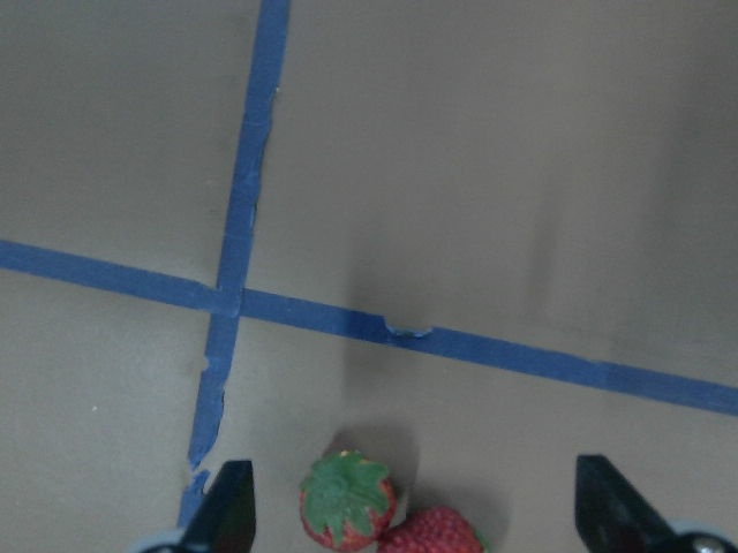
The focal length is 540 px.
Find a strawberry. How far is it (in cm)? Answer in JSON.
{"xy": [347, 494], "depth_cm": 16.6}
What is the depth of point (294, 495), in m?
0.193
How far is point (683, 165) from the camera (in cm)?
17.1
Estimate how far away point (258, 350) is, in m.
0.184
